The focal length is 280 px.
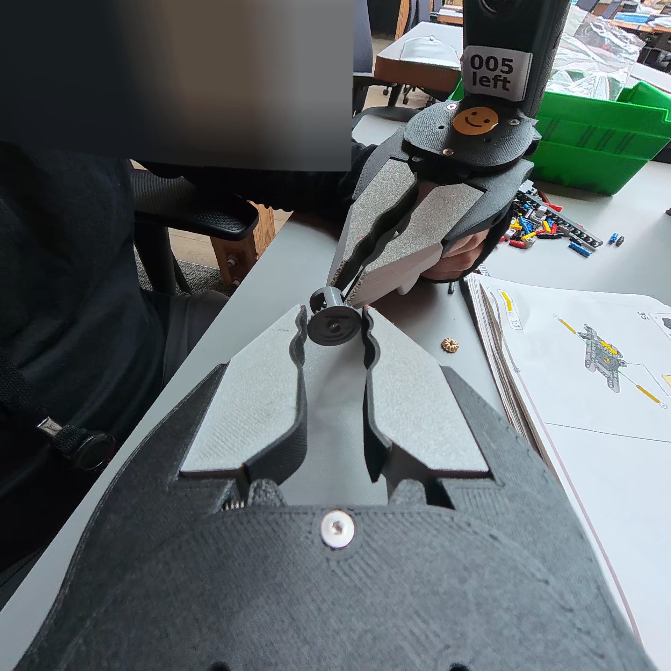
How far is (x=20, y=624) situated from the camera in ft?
0.385

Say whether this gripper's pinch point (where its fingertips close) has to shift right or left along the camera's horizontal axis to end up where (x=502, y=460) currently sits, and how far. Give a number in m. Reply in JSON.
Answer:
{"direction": "right", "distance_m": 0.039}

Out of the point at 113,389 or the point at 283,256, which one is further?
the point at 283,256

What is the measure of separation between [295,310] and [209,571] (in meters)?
0.097

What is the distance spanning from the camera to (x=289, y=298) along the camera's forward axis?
9.70 inches

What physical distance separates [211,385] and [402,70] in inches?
28.09

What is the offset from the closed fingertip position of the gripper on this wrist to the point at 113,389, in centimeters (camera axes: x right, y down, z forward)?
(-18.2, 5.8, 7.8)

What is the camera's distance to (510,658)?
1.46 inches

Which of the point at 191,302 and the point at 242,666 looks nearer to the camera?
the point at 242,666

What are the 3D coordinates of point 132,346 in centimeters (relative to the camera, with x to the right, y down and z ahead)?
(-18.4, 1.0, 25.6)

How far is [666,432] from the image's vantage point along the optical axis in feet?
0.615

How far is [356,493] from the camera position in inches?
6.16

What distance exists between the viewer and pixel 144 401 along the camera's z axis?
0.891 feet

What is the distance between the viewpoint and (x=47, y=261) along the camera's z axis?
0.183 metres

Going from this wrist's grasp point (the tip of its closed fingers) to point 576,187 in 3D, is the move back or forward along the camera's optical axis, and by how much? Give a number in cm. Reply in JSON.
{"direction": "forward", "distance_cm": 27.9}

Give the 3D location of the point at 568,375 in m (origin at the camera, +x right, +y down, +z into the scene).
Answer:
(0.173, 0.030, 0.208)

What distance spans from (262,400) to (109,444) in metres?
0.221

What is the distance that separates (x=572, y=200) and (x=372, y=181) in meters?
0.407

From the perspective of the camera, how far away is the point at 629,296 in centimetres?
27.9

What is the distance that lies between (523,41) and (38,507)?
0.406 m

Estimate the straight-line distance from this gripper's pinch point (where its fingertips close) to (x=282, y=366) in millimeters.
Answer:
66

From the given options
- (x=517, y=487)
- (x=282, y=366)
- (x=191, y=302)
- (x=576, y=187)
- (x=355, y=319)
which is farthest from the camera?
(x=576, y=187)

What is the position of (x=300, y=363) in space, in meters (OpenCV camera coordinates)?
(-0.013, 0.011, 0.105)

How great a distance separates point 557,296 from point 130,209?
1.334 ft

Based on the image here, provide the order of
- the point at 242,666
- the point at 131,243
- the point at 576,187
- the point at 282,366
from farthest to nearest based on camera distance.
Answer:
the point at 576,187
the point at 131,243
the point at 282,366
the point at 242,666

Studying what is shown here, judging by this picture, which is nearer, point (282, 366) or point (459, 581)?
point (459, 581)

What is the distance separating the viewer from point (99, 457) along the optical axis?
216 mm
